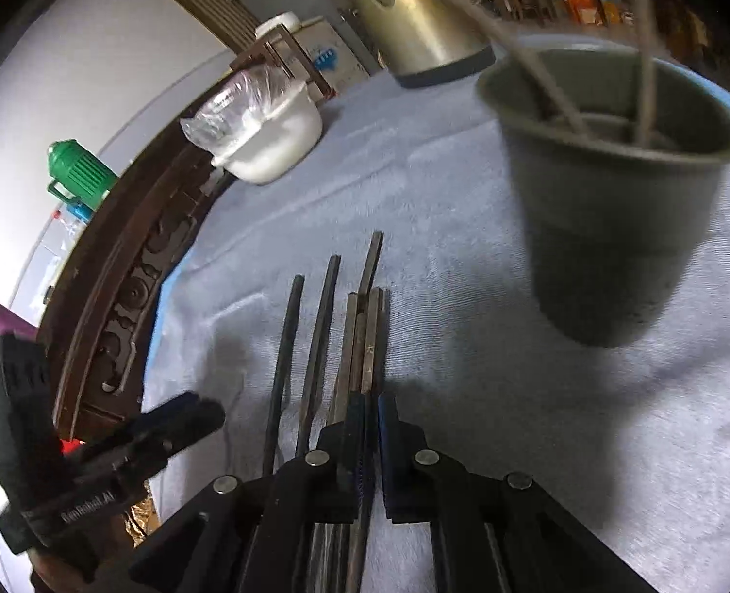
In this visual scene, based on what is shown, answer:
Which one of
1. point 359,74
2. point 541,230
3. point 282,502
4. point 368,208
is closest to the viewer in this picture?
point 282,502

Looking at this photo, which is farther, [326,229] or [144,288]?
[144,288]

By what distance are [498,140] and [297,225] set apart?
18.8 cm

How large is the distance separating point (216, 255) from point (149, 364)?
7.17 inches

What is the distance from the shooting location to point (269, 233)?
0.294m

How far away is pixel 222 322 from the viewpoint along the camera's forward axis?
0.842 feet

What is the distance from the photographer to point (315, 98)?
1.209m

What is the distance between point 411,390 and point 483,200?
0.119m

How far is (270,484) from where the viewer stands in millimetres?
66

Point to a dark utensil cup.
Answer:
(610, 192)

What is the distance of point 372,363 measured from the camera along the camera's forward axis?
14.4 cm

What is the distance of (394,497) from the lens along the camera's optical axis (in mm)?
64

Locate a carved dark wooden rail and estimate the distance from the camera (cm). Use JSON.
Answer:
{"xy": [120, 289], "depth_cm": 36.7}

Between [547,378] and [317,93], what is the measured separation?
1523mm

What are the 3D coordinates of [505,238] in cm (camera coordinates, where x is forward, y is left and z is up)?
(14.4, -7.4, 3.2)

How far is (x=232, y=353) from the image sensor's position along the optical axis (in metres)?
0.222

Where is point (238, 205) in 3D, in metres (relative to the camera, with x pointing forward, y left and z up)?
(0.408, 0.190, 0.140)

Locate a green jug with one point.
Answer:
(78, 172)

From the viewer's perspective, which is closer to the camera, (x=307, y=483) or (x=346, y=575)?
(x=307, y=483)

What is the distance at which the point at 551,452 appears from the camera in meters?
0.085
